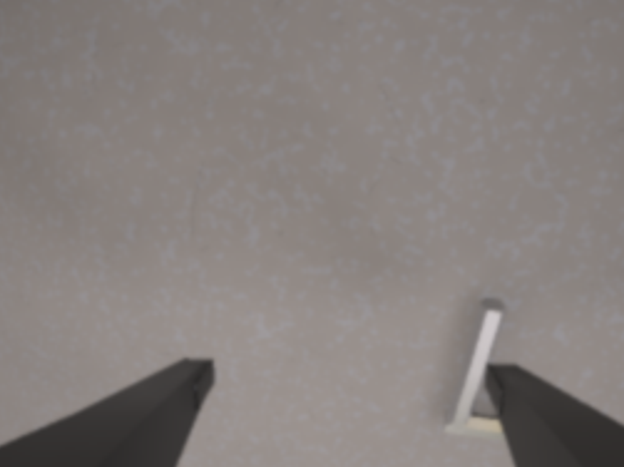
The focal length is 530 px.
pixel (x=120, y=202) depth value: 169 mm
the hex key at (x=473, y=376) camera depth: 162 mm
greater camera distance (pixel (x=595, y=274), pixel (x=152, y=239)): pixel (x=152, y=239)
3D distance between pixel (x=595, y=274) and the hex key at (x=473, y=376): 52 mm
camera-to-pixel (x=292, y=135) distance: 145 mm
